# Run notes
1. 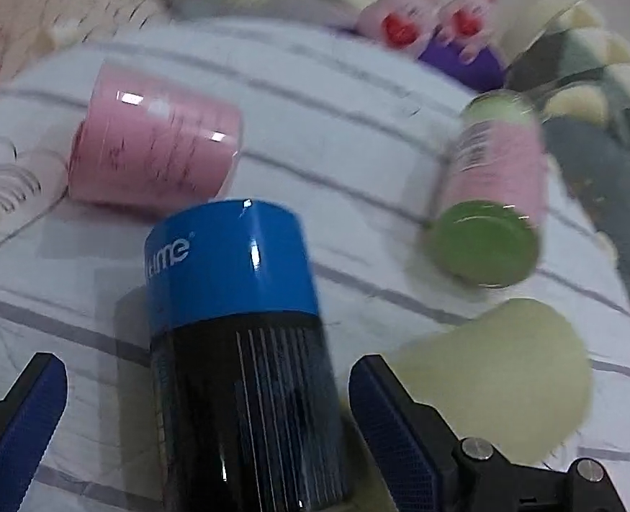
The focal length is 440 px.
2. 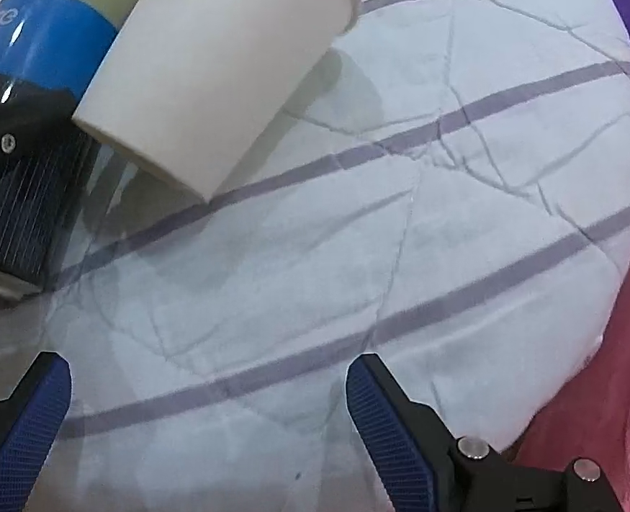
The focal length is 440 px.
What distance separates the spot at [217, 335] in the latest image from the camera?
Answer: about 135 millimeters
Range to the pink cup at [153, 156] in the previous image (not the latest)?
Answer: about 184 millimeters
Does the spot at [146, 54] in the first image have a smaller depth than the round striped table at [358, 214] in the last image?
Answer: no
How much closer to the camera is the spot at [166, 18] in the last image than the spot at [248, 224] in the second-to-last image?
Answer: 50 millimeters
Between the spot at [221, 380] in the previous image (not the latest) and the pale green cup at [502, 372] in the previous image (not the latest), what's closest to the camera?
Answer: the spot at [221, 380] in the previous image (not the latest)
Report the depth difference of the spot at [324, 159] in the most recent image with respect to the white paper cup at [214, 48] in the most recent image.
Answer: about 46 millimeters
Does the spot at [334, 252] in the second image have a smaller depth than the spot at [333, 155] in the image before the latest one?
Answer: yes
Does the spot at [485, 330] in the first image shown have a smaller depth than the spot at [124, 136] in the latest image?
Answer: no
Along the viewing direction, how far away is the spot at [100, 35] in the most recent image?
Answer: about 121 millimeters
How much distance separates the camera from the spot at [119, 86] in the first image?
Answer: about 174 millimeters
